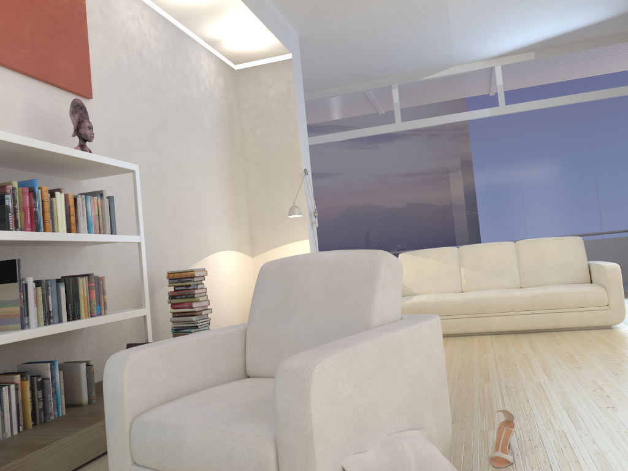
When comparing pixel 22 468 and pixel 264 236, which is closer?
pixel 22 468

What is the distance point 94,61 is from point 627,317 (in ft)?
17.3

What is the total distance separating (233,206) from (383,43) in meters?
3.05

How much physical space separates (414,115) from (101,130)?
1225cm

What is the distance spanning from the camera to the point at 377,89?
876 cm

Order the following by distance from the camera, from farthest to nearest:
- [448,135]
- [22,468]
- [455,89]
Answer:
[455,89] → [448,135] → [22,468]

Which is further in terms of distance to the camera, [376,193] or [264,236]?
[376,193]

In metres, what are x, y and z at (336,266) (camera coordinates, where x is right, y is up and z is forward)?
(0.09, -0.12, 2.09)

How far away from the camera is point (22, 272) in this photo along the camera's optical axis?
3120 millimetres

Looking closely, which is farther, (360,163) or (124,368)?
(360,163)

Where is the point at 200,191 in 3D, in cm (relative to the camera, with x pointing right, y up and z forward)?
(-110, 43, 528)

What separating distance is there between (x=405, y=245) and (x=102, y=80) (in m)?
11.0

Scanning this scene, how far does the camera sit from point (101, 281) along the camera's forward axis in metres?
3.16

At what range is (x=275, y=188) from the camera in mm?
6270

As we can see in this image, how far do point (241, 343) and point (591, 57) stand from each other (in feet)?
26.4

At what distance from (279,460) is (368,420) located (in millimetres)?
281

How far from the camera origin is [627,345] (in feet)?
13.1

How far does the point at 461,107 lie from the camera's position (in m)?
15.8

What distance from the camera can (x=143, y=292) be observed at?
3.46 metres

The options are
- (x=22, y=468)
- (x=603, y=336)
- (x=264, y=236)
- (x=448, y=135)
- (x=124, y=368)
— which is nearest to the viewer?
(x=124, y=368)

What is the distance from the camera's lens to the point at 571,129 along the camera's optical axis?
7782 millimetres

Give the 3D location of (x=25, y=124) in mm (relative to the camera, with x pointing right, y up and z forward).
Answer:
(-1726, 666, 3253)

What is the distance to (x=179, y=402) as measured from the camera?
6.15 feet
